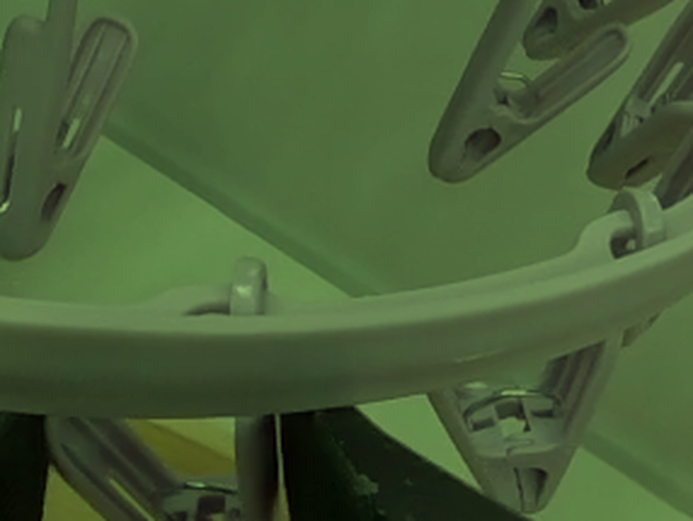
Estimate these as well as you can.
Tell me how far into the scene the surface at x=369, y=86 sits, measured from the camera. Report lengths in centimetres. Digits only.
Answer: 65.4
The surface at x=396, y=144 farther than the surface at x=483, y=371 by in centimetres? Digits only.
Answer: 53.5
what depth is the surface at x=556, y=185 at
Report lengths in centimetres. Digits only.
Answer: 62.4
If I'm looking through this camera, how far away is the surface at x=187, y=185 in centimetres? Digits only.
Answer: 75.7
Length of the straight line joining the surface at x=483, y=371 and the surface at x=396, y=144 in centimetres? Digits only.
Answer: 54.4
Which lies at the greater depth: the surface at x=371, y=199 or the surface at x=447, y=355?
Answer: surface at x=371, y=199
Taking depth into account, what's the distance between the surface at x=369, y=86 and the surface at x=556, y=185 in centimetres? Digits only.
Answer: 13.8
